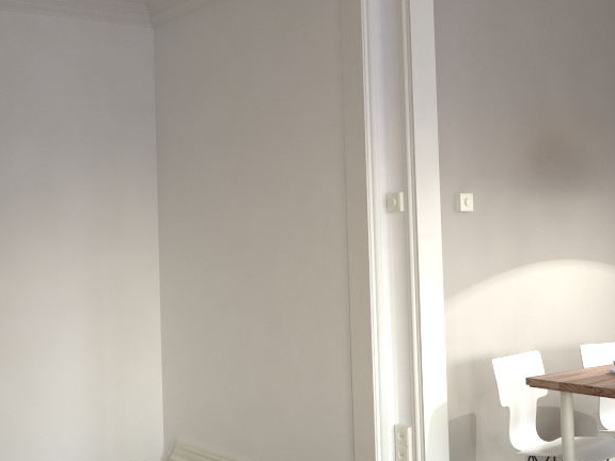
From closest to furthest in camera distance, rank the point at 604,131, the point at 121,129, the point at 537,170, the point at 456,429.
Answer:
the point at 456,429 < the point at 537,170 < the point at 604,131 < the point at 121,129

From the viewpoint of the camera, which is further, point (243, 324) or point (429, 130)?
point (243, 324)

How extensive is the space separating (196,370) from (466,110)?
2.15 meters

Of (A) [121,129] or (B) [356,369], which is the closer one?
(B) [356,369]

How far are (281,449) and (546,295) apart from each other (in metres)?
1.56

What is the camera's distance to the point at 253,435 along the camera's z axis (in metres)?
4.99

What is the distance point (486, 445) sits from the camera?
4618mm

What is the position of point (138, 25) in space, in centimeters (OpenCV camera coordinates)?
(-104, -126, 573)

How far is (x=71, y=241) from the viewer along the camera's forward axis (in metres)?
5.45

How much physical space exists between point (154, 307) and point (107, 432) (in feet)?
2.58

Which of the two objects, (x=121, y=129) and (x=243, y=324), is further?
(x=121, y=129)

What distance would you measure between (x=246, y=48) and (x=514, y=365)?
83.1 inches

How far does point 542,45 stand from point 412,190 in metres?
1.33

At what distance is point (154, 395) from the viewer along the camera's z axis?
575cm

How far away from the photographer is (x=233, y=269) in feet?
16.8

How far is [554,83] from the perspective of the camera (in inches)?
197

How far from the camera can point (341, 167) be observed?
4366 mm

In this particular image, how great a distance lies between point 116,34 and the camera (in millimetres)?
5650

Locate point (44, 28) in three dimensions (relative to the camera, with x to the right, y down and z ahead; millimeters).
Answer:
(-1518, -1167, 5372)

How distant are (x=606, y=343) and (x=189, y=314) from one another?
2.32m

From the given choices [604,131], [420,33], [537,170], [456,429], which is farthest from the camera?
[604,131]

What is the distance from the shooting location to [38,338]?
17.4ft

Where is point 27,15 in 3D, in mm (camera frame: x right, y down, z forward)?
(-1601, -1229, 5314)
